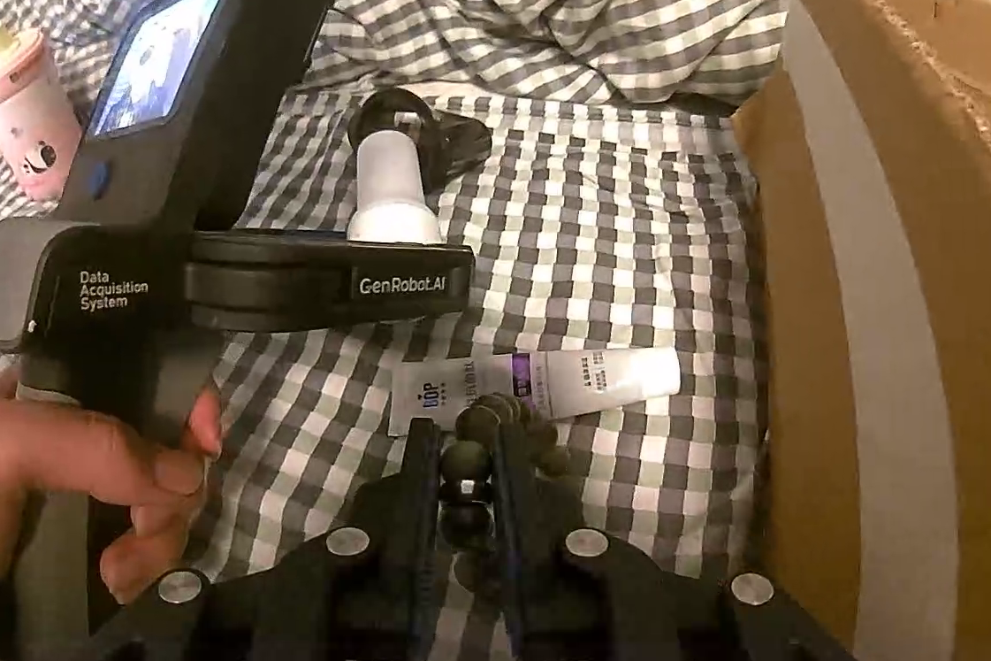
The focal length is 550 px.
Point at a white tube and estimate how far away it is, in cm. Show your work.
Location: (575, 381)
Edge pixels: (392, 400), (679, 374)
Span in the image = √((679 - 392)² + (400 - 374)²) = 288 px
True span ≈ 11.3 cm
Depth = focal length × true span / span in the image = 550 × 11.3 / 288 = 21.6 cm
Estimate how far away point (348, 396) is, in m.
0.220
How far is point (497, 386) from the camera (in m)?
0.212
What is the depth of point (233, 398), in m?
0.219
